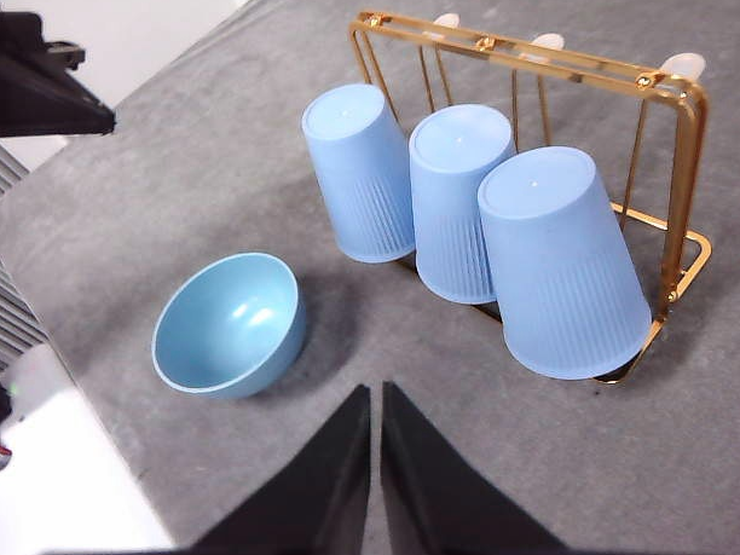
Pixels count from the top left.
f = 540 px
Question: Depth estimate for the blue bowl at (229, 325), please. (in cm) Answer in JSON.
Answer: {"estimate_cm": 45.3}

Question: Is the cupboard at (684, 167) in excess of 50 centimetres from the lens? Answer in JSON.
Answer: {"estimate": false}

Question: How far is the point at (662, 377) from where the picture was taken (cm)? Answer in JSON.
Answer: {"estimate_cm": 32.9}

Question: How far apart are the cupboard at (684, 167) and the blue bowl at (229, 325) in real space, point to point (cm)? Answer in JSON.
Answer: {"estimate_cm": 34.3}

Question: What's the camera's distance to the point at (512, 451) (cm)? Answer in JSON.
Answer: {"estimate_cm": 33.5}

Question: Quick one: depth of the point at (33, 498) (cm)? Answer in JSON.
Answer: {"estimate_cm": 43.9}

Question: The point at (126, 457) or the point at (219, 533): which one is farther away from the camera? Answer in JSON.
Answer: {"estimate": "point at (126, 457)"}

